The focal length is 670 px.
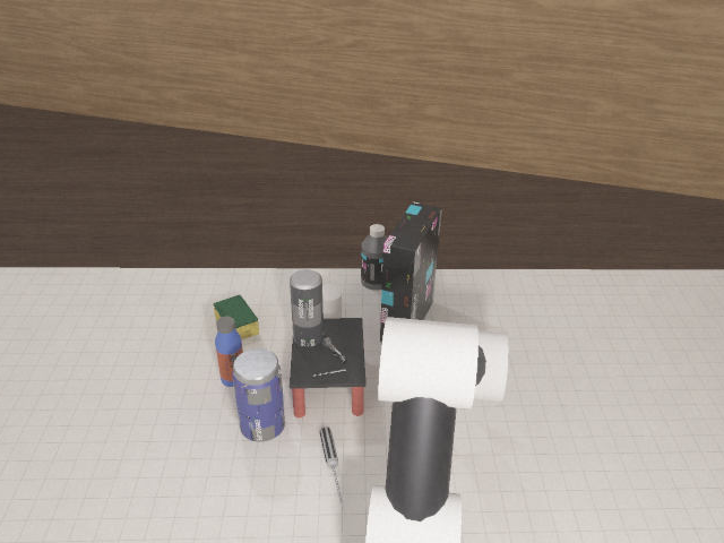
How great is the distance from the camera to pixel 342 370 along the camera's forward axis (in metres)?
1.105

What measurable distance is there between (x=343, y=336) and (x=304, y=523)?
0.326 m

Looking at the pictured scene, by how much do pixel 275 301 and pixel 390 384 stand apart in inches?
28.40

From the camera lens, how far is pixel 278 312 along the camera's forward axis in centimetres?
136.0

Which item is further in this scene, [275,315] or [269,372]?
[275,315]

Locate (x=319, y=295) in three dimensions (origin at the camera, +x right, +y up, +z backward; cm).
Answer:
(-6.9, -4.0, -109.7)

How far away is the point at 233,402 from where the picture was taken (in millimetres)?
1166

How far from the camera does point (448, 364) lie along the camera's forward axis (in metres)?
0.690

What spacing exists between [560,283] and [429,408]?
32.91 inches

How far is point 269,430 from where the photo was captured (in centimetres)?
107.9

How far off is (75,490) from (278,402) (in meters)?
0.325

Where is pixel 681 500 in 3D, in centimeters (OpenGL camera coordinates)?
(49.2, -35.4, -100.7)

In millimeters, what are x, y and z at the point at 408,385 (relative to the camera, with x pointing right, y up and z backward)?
(49, -120, -698)

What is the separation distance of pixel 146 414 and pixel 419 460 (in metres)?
0.606

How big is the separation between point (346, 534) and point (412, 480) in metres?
0.302

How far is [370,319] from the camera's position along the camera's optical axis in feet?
4.413

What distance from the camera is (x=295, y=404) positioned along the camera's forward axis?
111.9 centimetres

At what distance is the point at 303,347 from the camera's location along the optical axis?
115.3 centimetres

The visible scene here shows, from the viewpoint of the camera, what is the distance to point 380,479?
1.039 metres
